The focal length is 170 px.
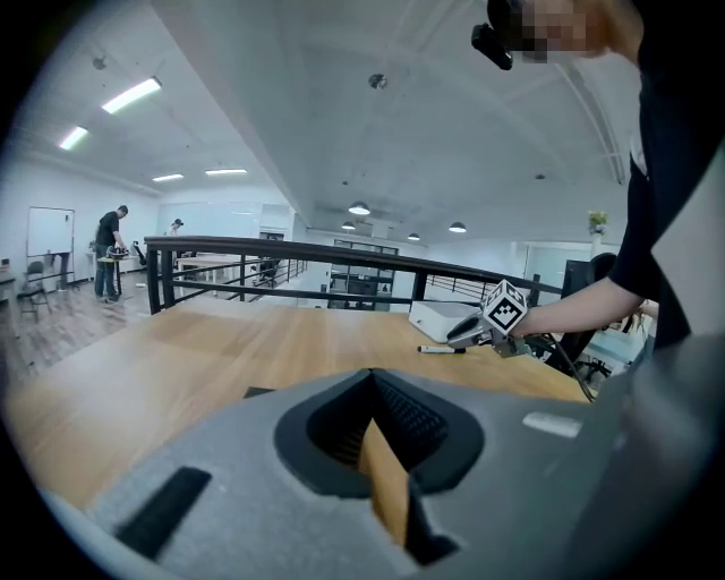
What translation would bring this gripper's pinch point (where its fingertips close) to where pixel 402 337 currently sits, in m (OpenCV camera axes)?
(0.100, 0.110, 0.414)

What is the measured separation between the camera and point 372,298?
0.896 metres

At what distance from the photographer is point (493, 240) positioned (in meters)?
5.172

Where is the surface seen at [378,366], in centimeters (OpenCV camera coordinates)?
(2.3, 17.8, 35.4)

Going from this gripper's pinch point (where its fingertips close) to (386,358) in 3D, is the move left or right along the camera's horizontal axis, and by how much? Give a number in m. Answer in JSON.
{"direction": "right", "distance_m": 0.036}

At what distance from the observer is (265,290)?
2.471 ft

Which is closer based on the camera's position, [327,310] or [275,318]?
[275,318]

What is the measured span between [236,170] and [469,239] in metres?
7.926

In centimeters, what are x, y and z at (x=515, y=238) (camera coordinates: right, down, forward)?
(494.2, -158.1, 457.9)

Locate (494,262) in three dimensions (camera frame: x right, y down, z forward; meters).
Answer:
(4.255, -0.788, 5.000)

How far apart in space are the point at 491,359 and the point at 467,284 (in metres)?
6.184

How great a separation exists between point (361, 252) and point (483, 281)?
2.825ft

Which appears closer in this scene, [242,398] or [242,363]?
[242,398]

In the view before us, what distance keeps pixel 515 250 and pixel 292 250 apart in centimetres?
644.1

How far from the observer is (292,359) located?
33.2 cm

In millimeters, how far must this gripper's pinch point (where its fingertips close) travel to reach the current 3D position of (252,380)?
276

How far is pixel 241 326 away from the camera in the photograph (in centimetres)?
42.3

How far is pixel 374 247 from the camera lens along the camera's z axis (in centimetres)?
775.4

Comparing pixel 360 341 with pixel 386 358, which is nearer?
pixel 386 358

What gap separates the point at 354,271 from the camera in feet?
26.620

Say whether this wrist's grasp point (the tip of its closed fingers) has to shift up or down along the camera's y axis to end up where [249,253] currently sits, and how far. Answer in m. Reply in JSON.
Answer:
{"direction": "up", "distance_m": 0.204}

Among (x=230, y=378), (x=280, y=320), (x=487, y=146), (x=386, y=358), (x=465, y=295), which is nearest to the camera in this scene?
(x=230, y=378)

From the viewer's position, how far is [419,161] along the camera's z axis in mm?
3378

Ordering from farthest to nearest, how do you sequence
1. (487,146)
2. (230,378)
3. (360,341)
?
(487,146)
(360,341)
(230,378)

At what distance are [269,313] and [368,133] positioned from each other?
3790 mm

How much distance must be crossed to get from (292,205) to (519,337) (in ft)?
15.659

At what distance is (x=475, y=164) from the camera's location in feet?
9.771
